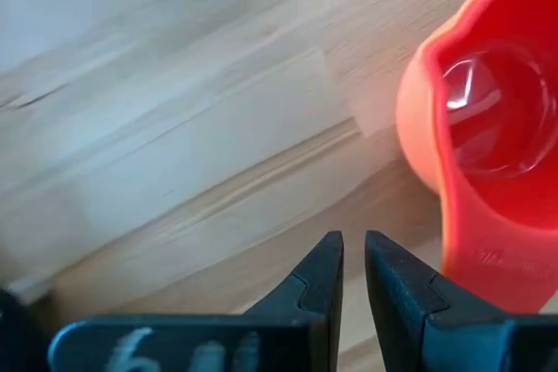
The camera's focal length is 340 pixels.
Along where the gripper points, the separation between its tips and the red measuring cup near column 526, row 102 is 50 millimetres.
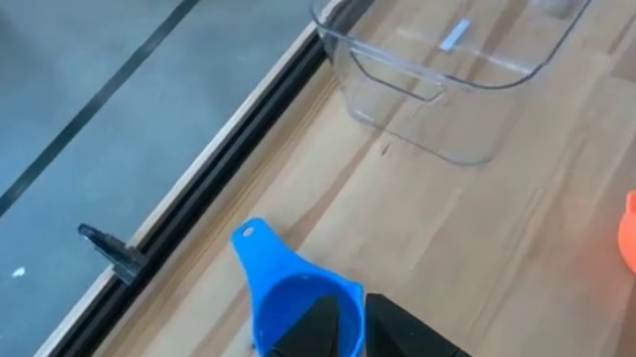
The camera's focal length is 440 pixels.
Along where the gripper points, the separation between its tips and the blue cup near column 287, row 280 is 181 millimetres.
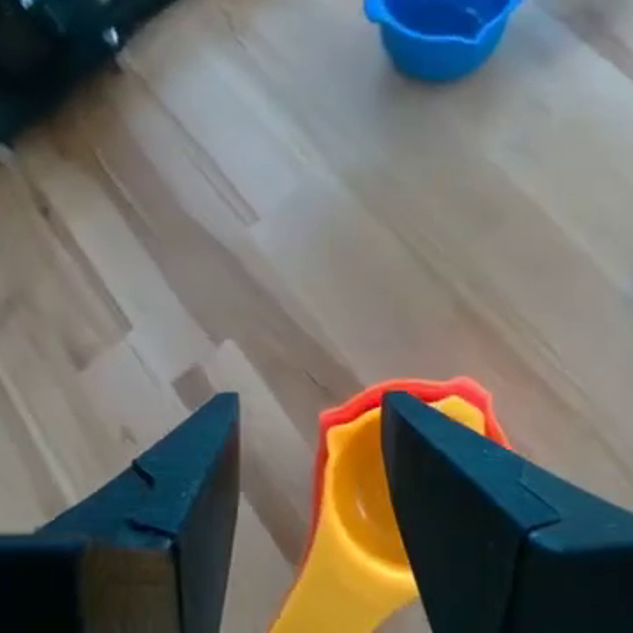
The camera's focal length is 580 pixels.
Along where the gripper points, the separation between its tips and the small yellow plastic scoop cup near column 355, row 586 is 86 millimetres.
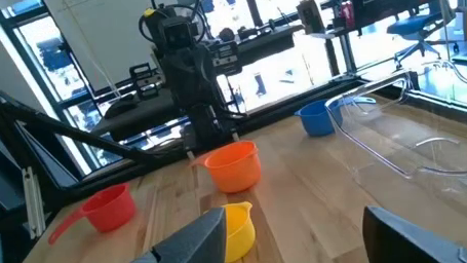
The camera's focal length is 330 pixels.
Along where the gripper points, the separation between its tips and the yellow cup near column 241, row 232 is 221 millimetres.
